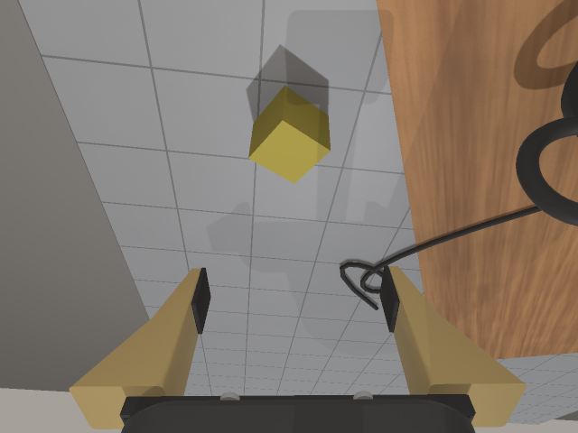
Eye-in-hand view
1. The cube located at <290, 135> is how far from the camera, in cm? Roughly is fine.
19 centimetres.
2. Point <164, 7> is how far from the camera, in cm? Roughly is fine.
18 centimetres.
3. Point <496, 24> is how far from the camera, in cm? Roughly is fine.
18 centimetres.
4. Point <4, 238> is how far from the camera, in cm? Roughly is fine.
193 centimetres.
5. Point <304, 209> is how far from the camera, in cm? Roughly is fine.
29 centimetres.
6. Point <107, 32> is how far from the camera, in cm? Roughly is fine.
19 centimetres.
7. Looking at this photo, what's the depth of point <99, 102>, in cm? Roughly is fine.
22 centimetres.
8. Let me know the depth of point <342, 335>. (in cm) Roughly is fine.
46 centimetres.
